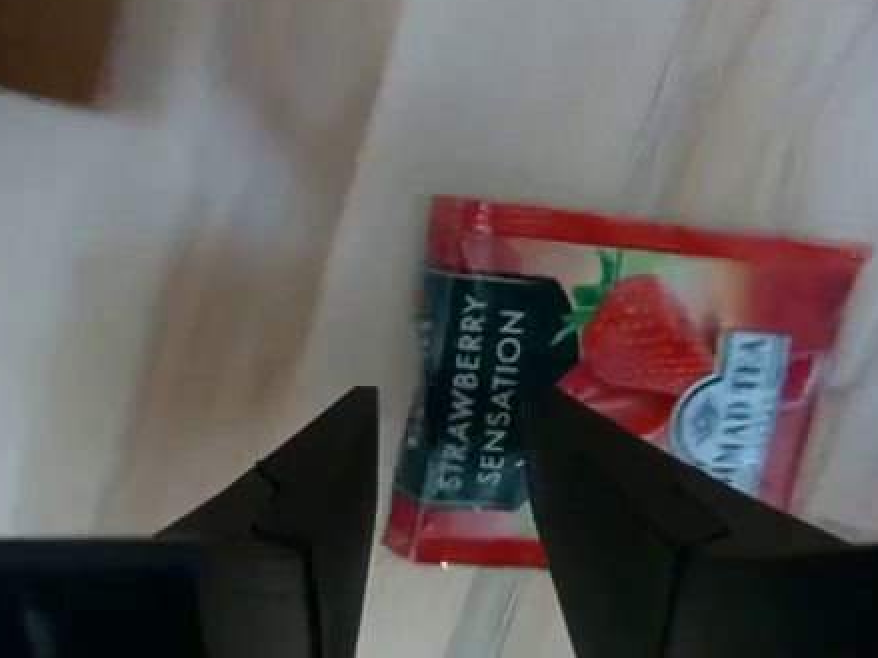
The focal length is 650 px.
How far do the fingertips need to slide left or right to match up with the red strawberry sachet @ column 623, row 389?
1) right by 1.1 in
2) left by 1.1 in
1
